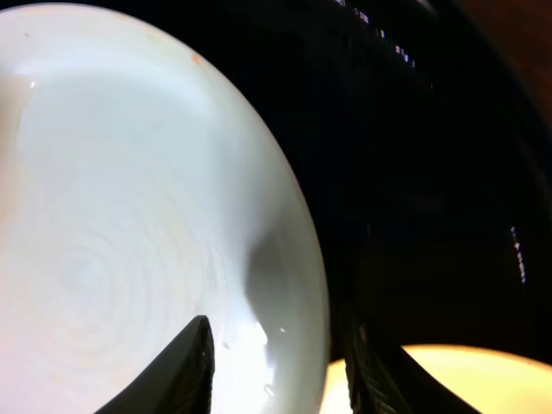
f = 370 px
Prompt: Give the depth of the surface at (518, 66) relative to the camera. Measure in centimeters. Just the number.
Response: 14.3

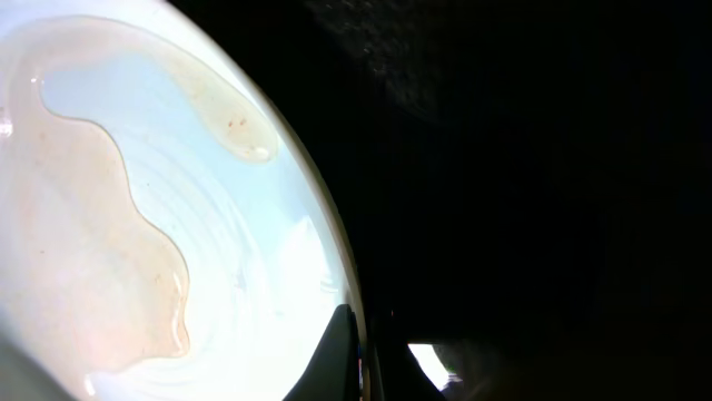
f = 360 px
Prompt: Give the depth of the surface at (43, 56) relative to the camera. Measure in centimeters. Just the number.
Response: 10.6

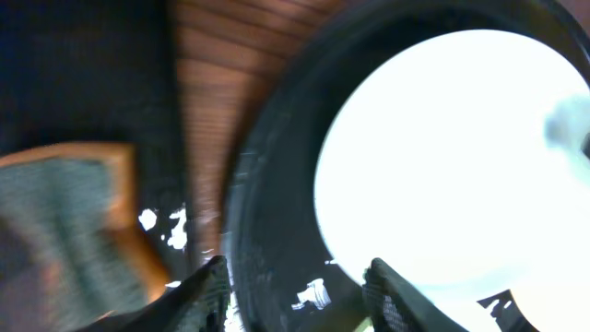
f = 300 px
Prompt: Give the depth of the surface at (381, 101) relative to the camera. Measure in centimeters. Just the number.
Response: 20.3

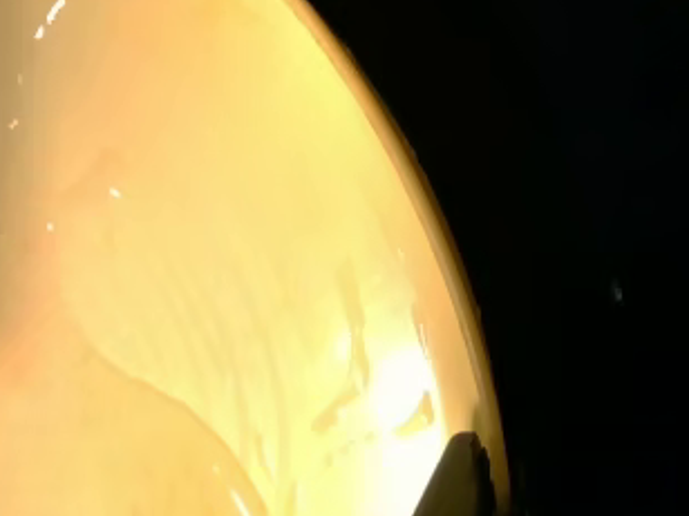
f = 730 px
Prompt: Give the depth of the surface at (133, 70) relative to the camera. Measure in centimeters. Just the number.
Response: 11.2

